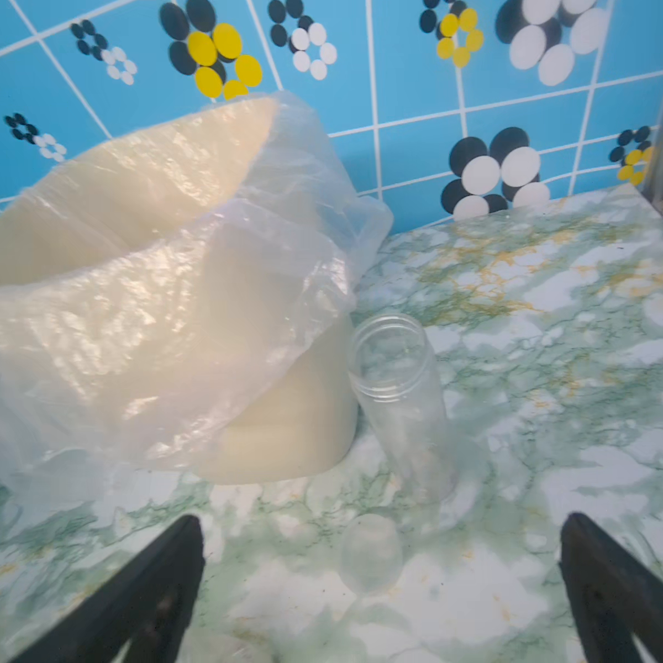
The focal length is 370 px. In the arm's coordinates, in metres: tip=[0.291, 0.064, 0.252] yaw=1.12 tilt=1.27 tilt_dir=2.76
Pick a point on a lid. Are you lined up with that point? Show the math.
Lid: at (370, 551)
Going straight down, the gripper lands at: (450, 660)
Offset right in the image ≈ -0.055 m
Offset up in the image ≈ 0.066 m
Image right, in the arm's axes = (cos(yaw), sin(yaw)) = (cos(1.12), sin(1.12)) = (0.436, 0.900)
Image up, in the arm's axes = (-sin(yaw), cos(yaw)) = (-0.900, 0.436)
Move = offset right × image right + offset up × image up = -0.055 × (0.436, 0.900) + 0.066 × (-0.900, 0.436) = (-0.083, -0.021) m
Target = tip + move = (0.291, 0.064) + (-0.083, -0.021) = (0.208, 0.043) m
Distance to move = √((-0.083)² + (-0.021)²) = 0.086 m
Lined up (within 0.02 m)? 0.086 ≥ 0.02, so no
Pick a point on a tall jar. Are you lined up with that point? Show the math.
Tall jar: at (399, 401)
Going straight down, the gripper lands at: (450, 660)
Offset right in the image ≈ -0.002 m
Offset up in the image ≈ 0.092 m
Image right, in the arm's axes = (cos(yaw), sin(yaw)) = (cos(1.12), sin(1.12)) = (0.436, 0.900)
Image up, in the arm's axes = (-sin(yaw), cos(yaw)) = (-0.900, 0.436)
Move = offset right × image right + offset up × image up = -0.002 × (0.436, 0.900) + 0.092 × (-0.900, 0.436) = (-0.084, 0.038) m
Target = tip + move = (0.291, 0.064) + (-0.084, 0.038) = (0.207, 0.102) m
Distance to move = √((-0.084)² + 0.038²) = 0.092 m
Lined up (within 0.02 m)? 0.092 ≥ 0.02, so no
